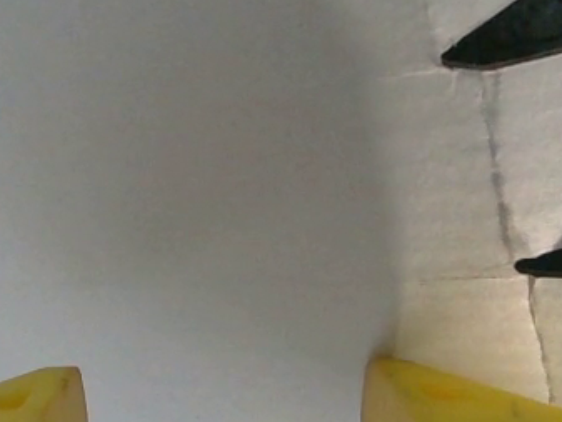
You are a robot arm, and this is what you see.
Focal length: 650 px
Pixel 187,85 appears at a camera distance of 0.080 meters.
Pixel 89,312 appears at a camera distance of 0.120 meters.
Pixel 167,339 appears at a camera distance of 0.116 meters.
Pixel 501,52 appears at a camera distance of 0.066 meters.
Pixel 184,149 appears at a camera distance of 0.087 meters.
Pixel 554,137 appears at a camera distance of 0.069 meters.
